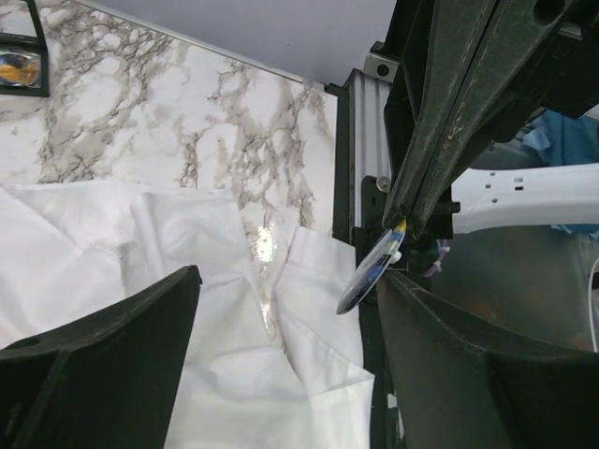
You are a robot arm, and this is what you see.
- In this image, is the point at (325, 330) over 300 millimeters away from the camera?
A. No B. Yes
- B
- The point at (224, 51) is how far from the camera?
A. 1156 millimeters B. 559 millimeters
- B
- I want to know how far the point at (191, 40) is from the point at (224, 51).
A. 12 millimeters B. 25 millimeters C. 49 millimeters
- C
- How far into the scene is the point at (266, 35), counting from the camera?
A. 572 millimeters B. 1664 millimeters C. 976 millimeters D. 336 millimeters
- A
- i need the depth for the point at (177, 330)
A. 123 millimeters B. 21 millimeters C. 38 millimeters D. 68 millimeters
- A
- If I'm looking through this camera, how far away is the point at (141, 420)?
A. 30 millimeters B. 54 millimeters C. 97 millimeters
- C
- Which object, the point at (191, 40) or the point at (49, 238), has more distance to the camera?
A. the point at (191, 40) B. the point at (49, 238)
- A
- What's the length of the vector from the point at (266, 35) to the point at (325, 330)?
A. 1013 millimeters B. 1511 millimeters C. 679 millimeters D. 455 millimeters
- D
